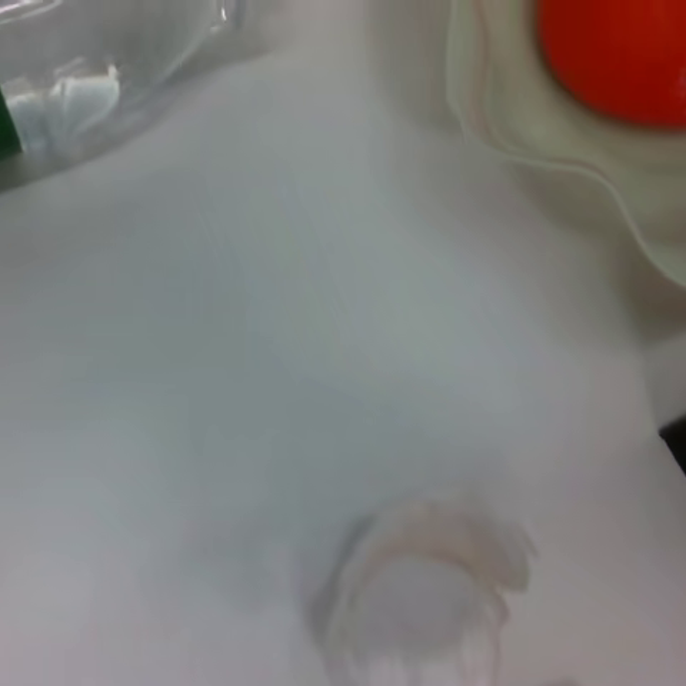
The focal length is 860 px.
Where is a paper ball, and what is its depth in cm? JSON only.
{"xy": [423, 600], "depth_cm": 25.5}
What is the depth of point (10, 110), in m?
0.245
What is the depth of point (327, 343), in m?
0.276
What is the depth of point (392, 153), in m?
0.299
